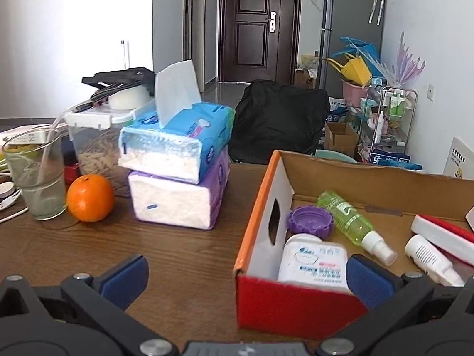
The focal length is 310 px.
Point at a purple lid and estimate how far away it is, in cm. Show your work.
Pixel: (311, 221)
Edge pixels: (287, 218), (333, 224)
Apparent size = sqrt((333 - 287)^2 + (224 - 218)^2) = 46 px
Actual size: about 5.4 cm
Distance = focal length * actual size / apparent size = 310 * 5.4 / 46 = 36.4 cm
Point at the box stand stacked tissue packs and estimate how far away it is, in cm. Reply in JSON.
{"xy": [179, 173], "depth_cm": 33.5}
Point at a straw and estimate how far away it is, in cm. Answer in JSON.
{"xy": [46, 150], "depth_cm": 32.6}
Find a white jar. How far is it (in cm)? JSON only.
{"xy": [311, 260], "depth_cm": 26.6}
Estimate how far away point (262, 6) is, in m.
3.989
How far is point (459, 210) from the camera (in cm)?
38.5
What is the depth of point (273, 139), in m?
1.595
